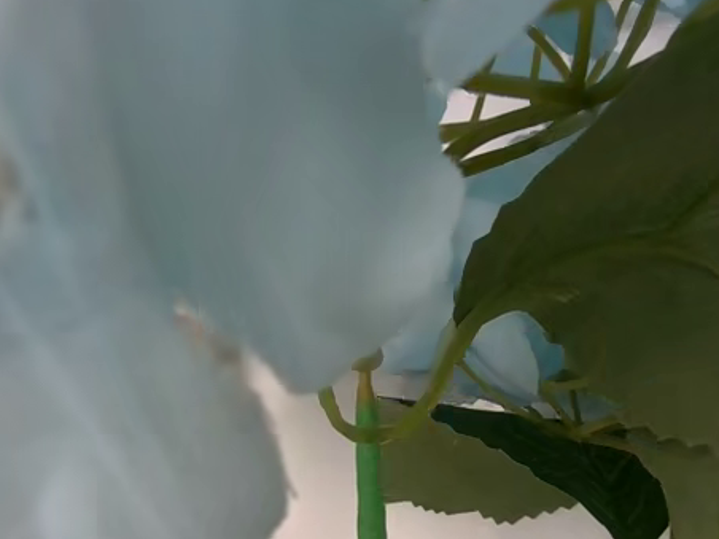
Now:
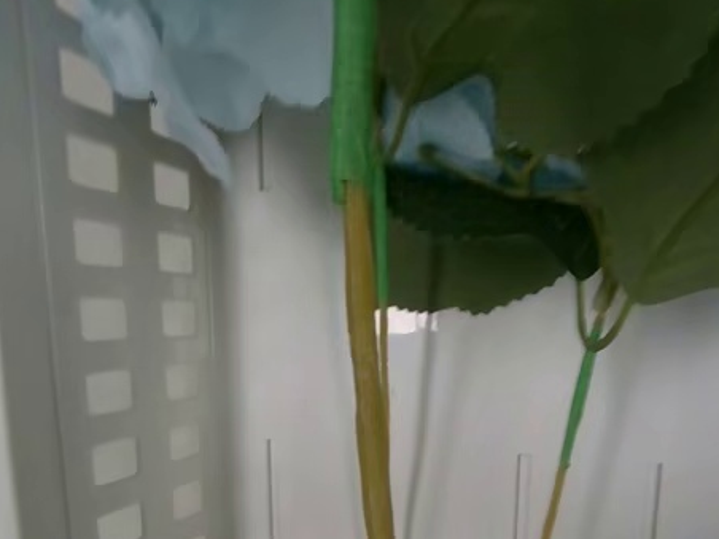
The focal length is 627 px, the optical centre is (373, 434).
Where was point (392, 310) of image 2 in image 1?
[405, 506]
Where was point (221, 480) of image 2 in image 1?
out of view
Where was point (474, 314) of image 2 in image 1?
[498, 523]
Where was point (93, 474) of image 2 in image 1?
out of view
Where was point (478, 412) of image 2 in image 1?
out of view
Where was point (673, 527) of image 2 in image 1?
out of view
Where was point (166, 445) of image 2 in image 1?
out of view
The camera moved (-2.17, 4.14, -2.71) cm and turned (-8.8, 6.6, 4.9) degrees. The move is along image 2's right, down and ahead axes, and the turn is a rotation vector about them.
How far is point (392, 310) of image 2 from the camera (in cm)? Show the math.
In image 1: (405, 506)
Lens distortion: small
Without the rotation = (405, 506) rotated by (8.8, -6.6, -4.9) degrees = (335, 410)
Parallax in y = 410 - 310 = 100 px
Pixels from centre = 410 - 434 = -24 px
Depth = (focal length * move down - pixels from centre * move ahead) / parallax = (627 * 4.14 - (-24) * (-2.71)) / 100 = (2595.78 - 65.04) / 100 = 2530.74 / 100 = 25.3 cm
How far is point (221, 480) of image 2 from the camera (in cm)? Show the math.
In image 1: out of view, so can't triangulate
Estimated depth ≈ 28.0 cm
